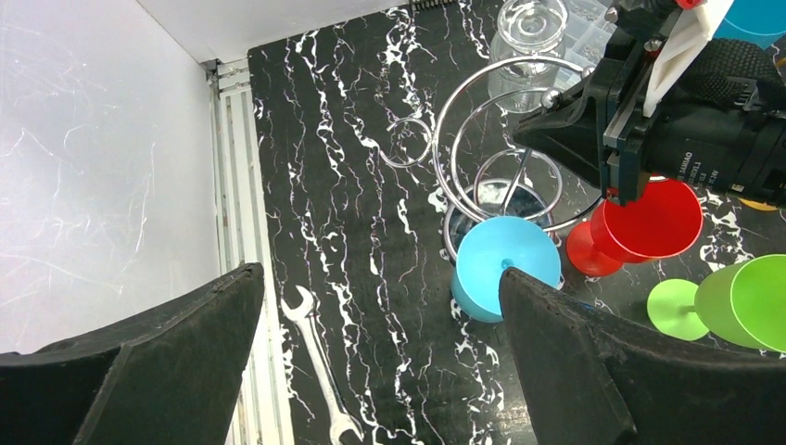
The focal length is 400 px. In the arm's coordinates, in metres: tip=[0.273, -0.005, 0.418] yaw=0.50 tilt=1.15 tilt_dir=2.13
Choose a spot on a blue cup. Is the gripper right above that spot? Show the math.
Blue cup: pixel (506, 243)
Spot straight below the gripper: (425, 319)
Offset right in the image ≈ 0.073 m
Offset up in the image ≈ 0.046 m
Image right, in the arm's axes = (cos(yaw), sin(yaw)) = (cos(0.50), sin(0.50)) = (0.878, 0.479)
Image up, in the arm's axes = (-sin(yaw), cos(yaw)) = (-0.479, 0.878)
Move = offset right × image right + offset up × image up = 0.073 × (0.878, 0.479) + 0.046 × (-0.479, 0.878) = (0.042, 0.075) m
New position = tip + move = (0.273, -0.005) + (0.042, 0.075) = (0.315, 0.070) m
Distance to move = √(0.042² + 0.075²) = 0.086 m
Lined up (within 0.02 m)? 0.086 ≥ 0.02, so no
